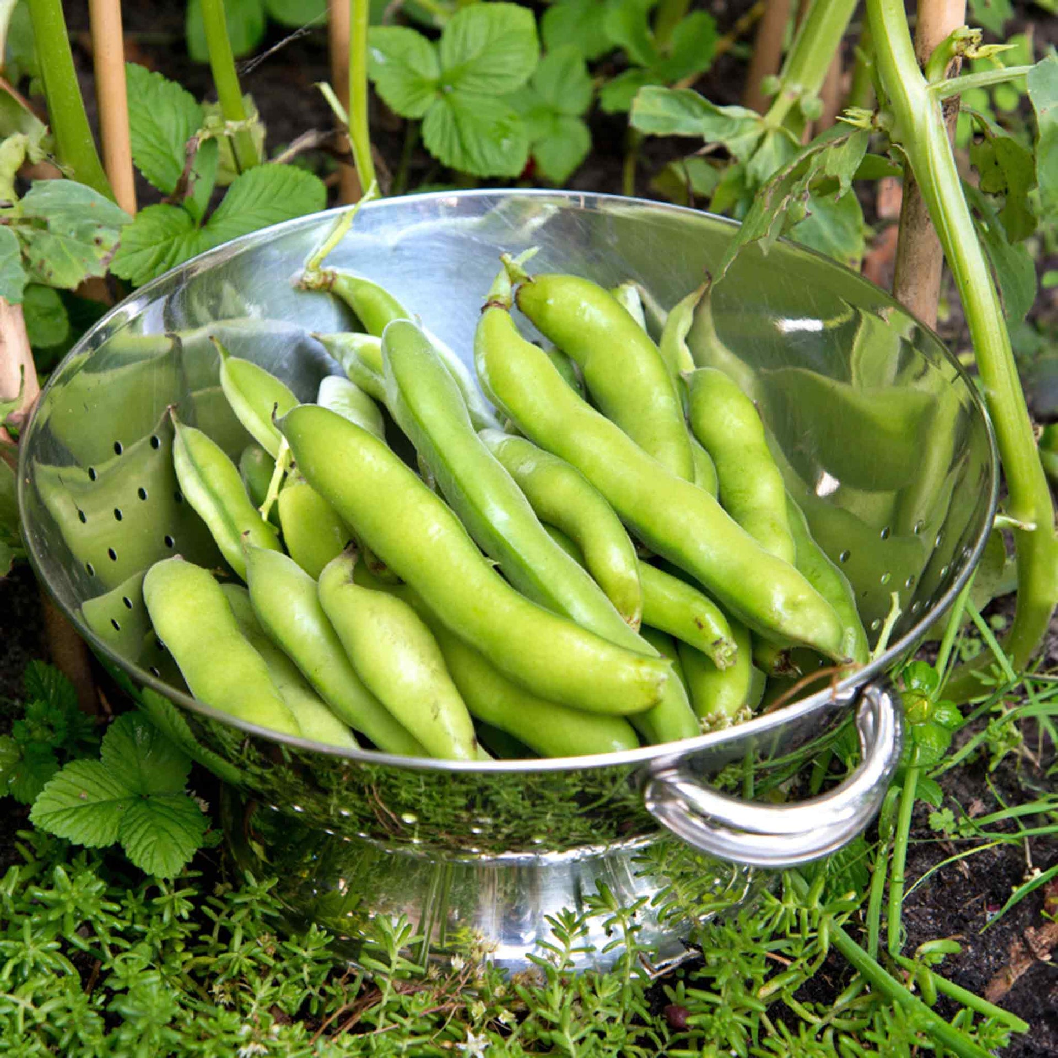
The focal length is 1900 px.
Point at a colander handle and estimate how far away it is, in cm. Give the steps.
Location: (785, 821)
Edge pixels: (677, 836), (897, 760)
Span in the image = √((897 - 677)² + (836 - 760)²) = 233 px
Physical span ≈ 5.7 cm
Distance from the camera = focal length × physical span / span in the image = 1900 × 5.7 / 233 = 46.5 cm
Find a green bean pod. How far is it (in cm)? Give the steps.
Location: (462, 571)
Edge pixels: (284, 419), (639, 711)
Span in the image = √((639 - 284)² + (711 - 419)²) = 460 px
Physical span ≈ 12.2 cm
Distance from the camera = focal length × physical span / span in the image = 1900 × 12.2 / 460 = 50.4 cm
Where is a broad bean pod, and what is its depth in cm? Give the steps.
Location: (212, 644)
Edge pixels: (154, 566), (282, 733)
Span in the image = √((282 - 154)² + (733 - 566)²) = 210 px
Physical span ≈ 5.9 cm
Distance from the camera = focal length × physical span / span in the image = 1900 × 5.9 / 210 = 53.4 cm
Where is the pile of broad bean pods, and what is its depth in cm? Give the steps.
Location: (498, 539)
Edge pixels: (149, 570), (810, 539)
Span in the image = √((810 - 149)² + (570 - 539)²) = 662 px
Physical span ≈ 18.5 cm
Distance from the camera = focal length × physical span / span in the image = 1900 × 18.5 / 662 = 53.1 cm
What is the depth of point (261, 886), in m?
0.553
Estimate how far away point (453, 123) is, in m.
0.749
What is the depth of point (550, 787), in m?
0.470
